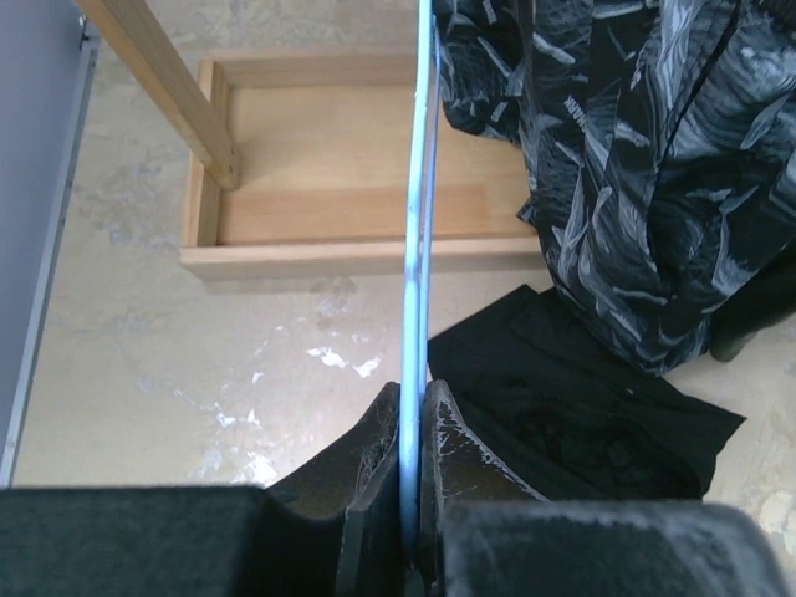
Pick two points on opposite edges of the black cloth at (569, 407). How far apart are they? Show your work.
Physical span ≈ 27.2 cm
Endpoints: (451, 327), (700, 496)
Span in the image = √((700 - 451)² + (496 - 327)²) = 301 px
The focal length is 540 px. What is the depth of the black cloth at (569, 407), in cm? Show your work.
Depth = focal length · physical span / span in the image = 540 · 27.2 / 301 = 48.8 cm
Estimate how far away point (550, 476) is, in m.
0.453
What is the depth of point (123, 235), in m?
0.552
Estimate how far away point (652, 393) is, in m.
0.499
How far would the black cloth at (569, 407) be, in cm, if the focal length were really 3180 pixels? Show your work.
Depth = focal length · physical span / span in the image = 3180 · 27.2 / 301 = 287.4 cm
